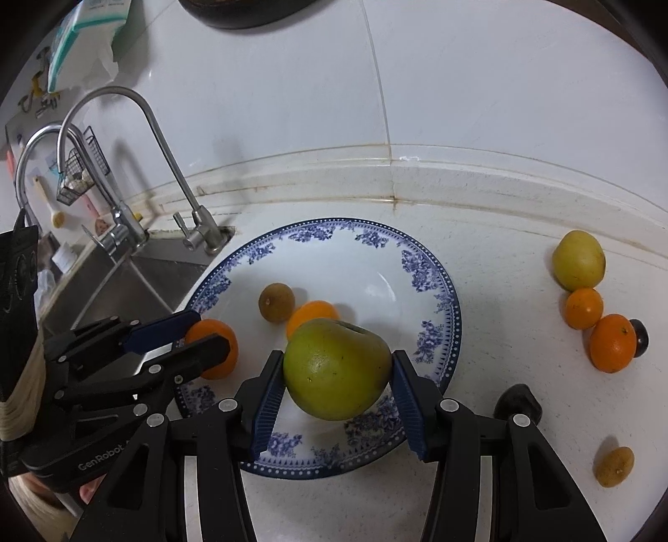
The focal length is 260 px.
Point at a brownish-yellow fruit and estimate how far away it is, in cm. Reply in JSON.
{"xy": [277, 298], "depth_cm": 17.4}
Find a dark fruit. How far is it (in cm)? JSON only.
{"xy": [518, 400], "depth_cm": 9.6}
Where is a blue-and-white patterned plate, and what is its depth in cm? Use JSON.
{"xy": [386, 284], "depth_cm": 18.5}
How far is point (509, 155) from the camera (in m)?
0.19
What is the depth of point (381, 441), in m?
0.11
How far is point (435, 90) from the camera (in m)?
0.17
